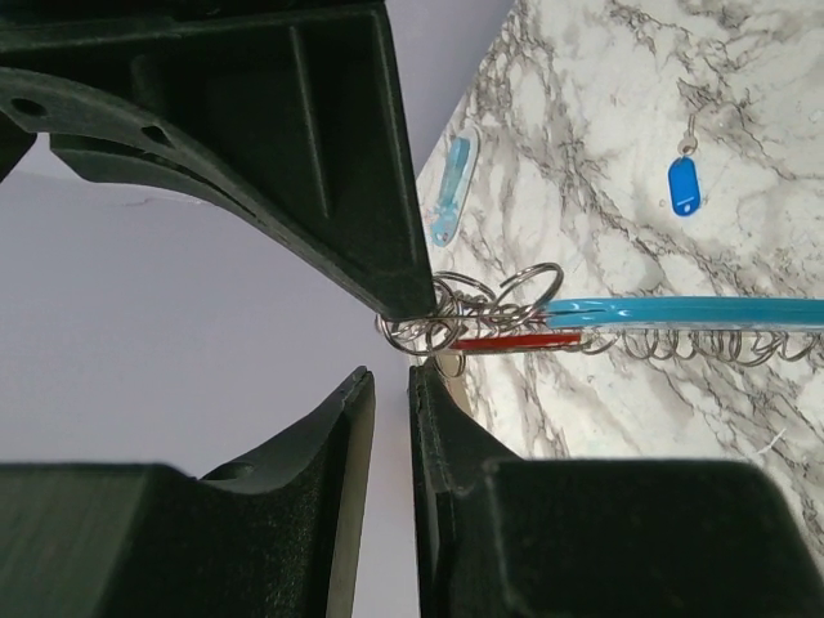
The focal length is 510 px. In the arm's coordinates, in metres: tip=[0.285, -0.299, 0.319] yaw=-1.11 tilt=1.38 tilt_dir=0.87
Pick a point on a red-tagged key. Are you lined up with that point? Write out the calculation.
Red-tagged key: pixel (531, 341)
Where the gripper would land if lowered straight down: right of the image
Gap right in the image ~ 0.025 m, ignoring height (the point only appears left of the landing spot because of the viewpoint)
Gap up in the image ~ 0.009 m
Image right, in the arm's axes = (cos(yaw), sin(yaw)) = (cos(-1.11), sin(-1.11)) = (0.445, -0.896)
Image up, in the arm's axes = (-sin(yaw), cos(yaw)) = (0.896, 0.445)
Move = gap right * image right + gap up * image up = 0.025 * (0.445, -0.896) + 0.009 * (0.896, 0.445) = (0.019, -0.018) m
Target = tip + move = (0.285, -0.299) + (0.019, -0.018) = (0.304, -0.317) m
Distance to move = sqrt(0.019**2 + (-0.018)**2) = 0.026 m
Lined up (within 0.02 m)? 0.026 >= 0.02, so no
